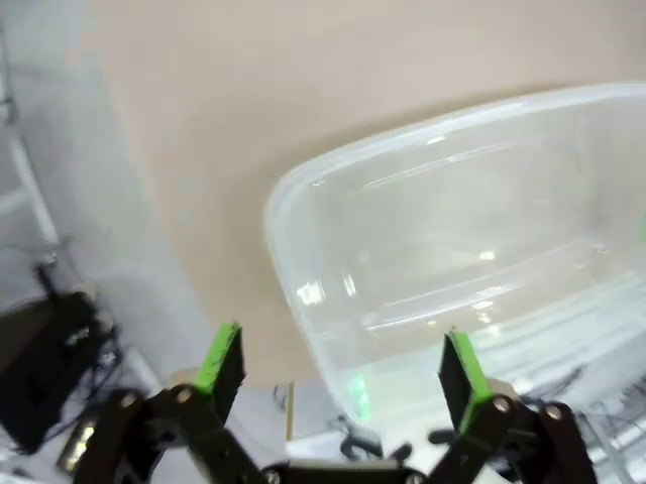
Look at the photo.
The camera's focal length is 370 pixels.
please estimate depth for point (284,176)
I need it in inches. Looks like 11.1 inches.
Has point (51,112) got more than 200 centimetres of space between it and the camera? no
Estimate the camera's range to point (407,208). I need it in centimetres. Depth: 29.4 centimetres.
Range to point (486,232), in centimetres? That's 30.4 centimetres.
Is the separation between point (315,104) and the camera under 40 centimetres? yes
